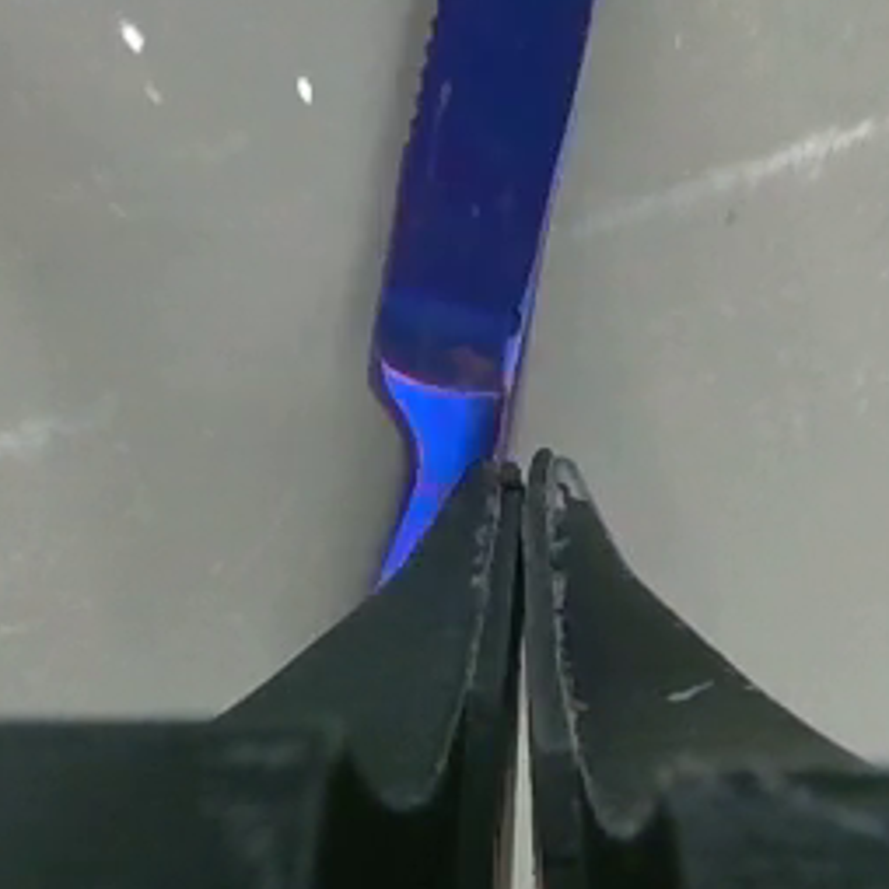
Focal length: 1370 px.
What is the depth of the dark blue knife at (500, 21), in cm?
16.8
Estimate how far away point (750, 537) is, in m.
0.19
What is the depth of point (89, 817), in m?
0.03
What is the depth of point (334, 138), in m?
0.17
